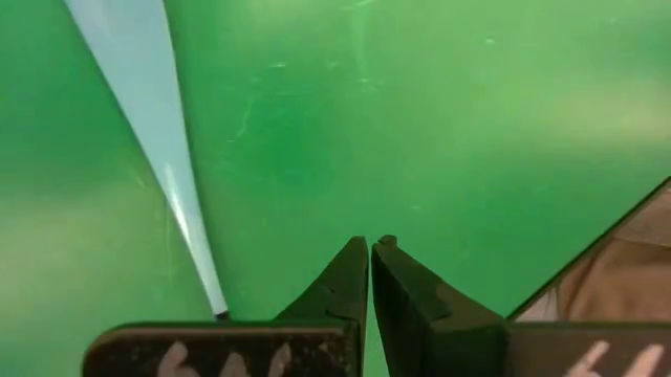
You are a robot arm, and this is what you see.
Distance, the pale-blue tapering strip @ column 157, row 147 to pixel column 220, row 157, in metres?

0.020m

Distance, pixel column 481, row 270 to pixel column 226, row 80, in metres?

0.162m

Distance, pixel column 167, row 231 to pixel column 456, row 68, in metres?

0.130m

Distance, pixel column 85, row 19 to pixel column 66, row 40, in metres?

0.008m

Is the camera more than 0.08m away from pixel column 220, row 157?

yes

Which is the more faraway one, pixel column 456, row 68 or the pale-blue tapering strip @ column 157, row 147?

pixel column 456, row 68

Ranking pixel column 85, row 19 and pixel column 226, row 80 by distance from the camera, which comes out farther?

pixel column 226, row 80

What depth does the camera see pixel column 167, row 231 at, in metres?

0.122m

